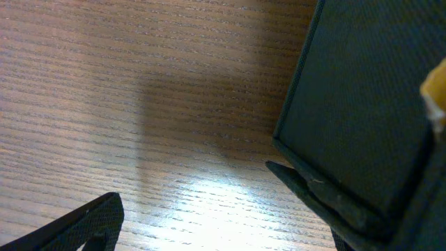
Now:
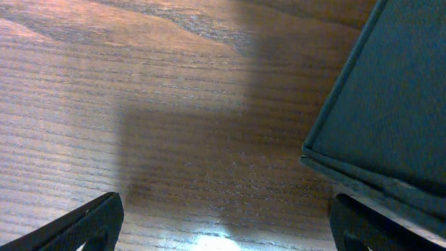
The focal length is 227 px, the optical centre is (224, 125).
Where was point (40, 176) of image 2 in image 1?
[55, 81]
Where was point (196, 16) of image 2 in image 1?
out of view
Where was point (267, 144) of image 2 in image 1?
[263, 53]
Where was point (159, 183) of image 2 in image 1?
[164, 87]
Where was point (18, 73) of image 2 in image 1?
out of view
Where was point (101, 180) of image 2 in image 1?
[111, 85]
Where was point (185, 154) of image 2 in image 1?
[188, 61]
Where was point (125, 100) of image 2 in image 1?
[132, 9]
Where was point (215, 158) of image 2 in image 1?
[215, 65]
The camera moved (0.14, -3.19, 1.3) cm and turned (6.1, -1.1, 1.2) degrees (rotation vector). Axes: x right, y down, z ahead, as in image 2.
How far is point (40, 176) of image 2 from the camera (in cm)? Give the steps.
Same point in image 1: (55, 81)
Lens distortion: small
Corrected for the turn = (55, 81) rotated by (-6.1, 1.1, -1.2) degrees = (63, 109)
Shift in y = 109 - 176 = -67 px
Pixels from centre = 109 - 125 = -16 px
Depth = (focal length * move down - pixels from centre * move ahead) / shift = (227 * (-3.19) - (-16) * 1.3) / (-67) = (-724.13 - (-20.8)) / (-67) = -703.33 / (-67) = 10.5 cm
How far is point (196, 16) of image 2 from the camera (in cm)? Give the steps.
Same point in image 1: out of view, so can't triangulate
Estimated depth ~ 9.9 cm
